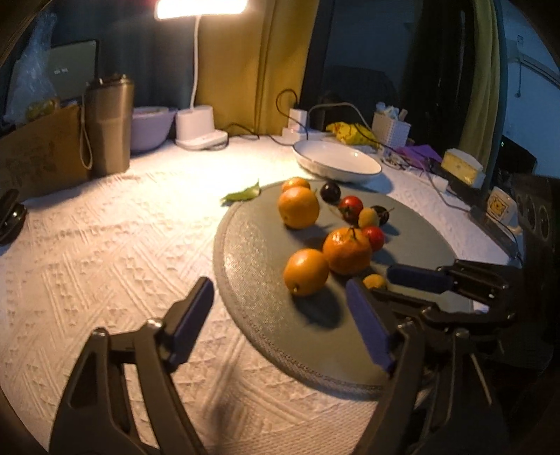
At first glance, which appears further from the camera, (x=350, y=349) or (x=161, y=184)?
(x=161, y=184)

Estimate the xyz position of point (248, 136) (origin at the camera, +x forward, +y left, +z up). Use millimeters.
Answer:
(519, 77, 233)

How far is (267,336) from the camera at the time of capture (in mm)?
129

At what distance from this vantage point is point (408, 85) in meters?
0.740

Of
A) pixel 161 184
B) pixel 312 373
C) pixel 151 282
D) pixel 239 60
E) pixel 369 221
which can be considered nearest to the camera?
pixel 312 373

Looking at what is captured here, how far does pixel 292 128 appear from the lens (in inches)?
20.83

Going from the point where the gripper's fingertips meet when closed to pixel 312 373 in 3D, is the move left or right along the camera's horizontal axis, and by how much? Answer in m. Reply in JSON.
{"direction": "right", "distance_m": 0.022}

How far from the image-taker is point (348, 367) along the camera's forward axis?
115mm

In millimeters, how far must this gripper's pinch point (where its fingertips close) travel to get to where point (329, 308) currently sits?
55

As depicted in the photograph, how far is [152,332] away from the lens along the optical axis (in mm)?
61

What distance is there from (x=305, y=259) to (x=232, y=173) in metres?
0.222

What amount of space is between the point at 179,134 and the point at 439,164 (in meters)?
0.675

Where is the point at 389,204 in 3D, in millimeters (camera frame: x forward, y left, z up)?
(308, -176, 34)

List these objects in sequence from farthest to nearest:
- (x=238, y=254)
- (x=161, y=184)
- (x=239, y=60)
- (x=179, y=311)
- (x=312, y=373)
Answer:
(x=239, y=60)
(x=161, y=184)
(x=238, y=254)
(x=312, y=373)
(x=179, y=311)

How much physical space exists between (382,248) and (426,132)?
3.700ft

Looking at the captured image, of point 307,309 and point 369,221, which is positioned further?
point 369,221

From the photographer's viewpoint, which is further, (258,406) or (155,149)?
(155,149)

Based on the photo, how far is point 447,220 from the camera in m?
0.308

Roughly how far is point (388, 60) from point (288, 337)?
3.323 ft

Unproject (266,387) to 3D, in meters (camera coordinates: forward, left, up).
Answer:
(0.103, 0.007, -0.098)

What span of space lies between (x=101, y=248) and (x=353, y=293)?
22.0 centimetres

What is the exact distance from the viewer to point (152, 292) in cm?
14.0

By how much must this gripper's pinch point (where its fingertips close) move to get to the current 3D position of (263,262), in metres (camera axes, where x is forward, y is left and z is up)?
(0.053, 0.012, 0.003)

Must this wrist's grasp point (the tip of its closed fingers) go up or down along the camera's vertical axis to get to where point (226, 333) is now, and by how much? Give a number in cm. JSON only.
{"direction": "down", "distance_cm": 3.7}

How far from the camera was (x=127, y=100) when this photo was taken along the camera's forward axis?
0.222 m

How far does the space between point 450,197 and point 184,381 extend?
59.4 centimetres

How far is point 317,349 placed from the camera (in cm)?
12.5
